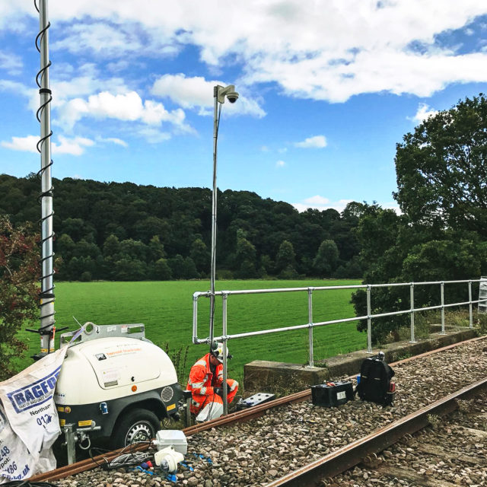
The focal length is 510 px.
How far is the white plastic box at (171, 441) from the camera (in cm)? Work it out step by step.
Edges: (153, 442), (187, 442)
Actual size: about 29.1 cm
Size in pixels = 187 - 153 = 34 px
Depth = focal length * actual size / size in pixels = 510 * 29.1 / 34 = 436.5 cm
